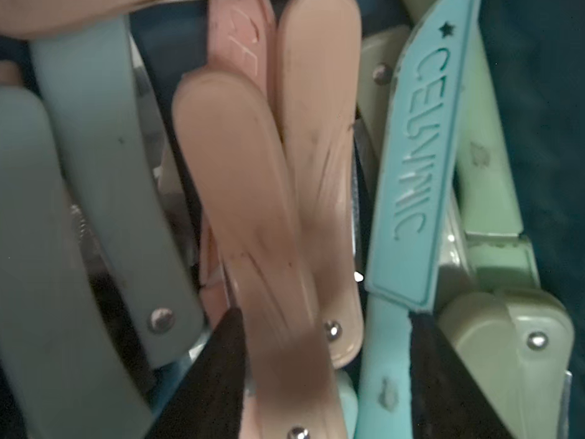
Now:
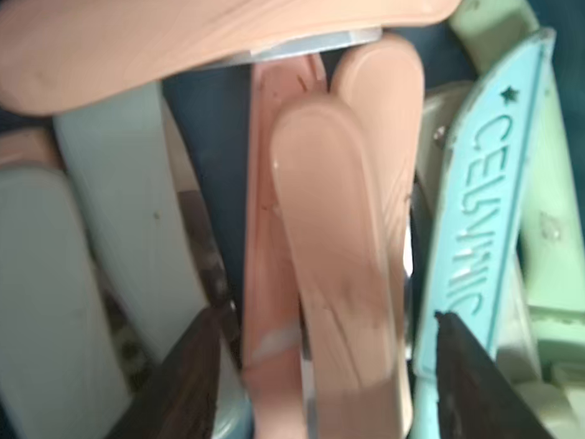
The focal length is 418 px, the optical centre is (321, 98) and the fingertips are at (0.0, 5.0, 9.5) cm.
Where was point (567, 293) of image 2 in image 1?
[499, 218]
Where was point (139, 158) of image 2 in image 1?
[106, 83]
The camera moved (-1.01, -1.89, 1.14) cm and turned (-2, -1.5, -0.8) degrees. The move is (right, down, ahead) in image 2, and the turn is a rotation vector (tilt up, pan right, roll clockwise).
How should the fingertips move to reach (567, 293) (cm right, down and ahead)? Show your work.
Same point in image 1: (499, 218)
Lens distortion: small
With the camera's turn undone = (499, 218) rotated by (2, 1.5, 0.8) degrees = (509, 206)
Parallax in y = 206 - 293 = -87 px
Pixels from centre = 206 - 98 = 108 px
Depth = (focal length · move down - pixels from centre · move ahead) / parallax = (418 · (-1.89) - 108 · 1.14) / (-87) = (-790.02 - 123.12) / (-87) = -913.14 / (-87) = 10.5 cm
Right of the camera ≈ 6.2 cm
Down from the camera ≈ 4.6 cm
Offset = (right, down, depth) - fingertips = (6.2, 4.6, 10.5) - (0.0, 5.0, 9.5) = (6.2, -0.4, 1.0) cm
Would closing now pinch that exact spot? no
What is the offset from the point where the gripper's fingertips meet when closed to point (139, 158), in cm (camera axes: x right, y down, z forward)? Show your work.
Same point in image 1: (106, 83)
Lens distortion: small
With the camera's turn undone = (106, 83) rotated by (2, 1.5, 0.8) degrees = (120, 66)
Parallax in y = 66 - 158 = -92 px
Pixels from centre = 66 - 98 = -32 px
Depth = (focal length · move down - pixels from centre · move ahead) / parallax = (418 · (-1.89) - (-32) · 1.14) / (-92) = (-790.02 - (-36.48)) / (-92) = -753.54 / (-92) = 8.2 cm
Right of the camera = (x - centre x) · depth / focal length = (139 - 321) · 8.2 / 418 = -3.6 cm
Down from the camera = (y - centre y) · depth / focal length = (158 - 98) · 8.2 / 418 = 1.2 cm
Offset = (right, down, depth) - fingertips = (-3.6, 1.2, 8.2) - (0.0, 5.0, 9.5) = (-3.6, -3.8, -1.3) cm
Would closing now pinch that exact spot? no
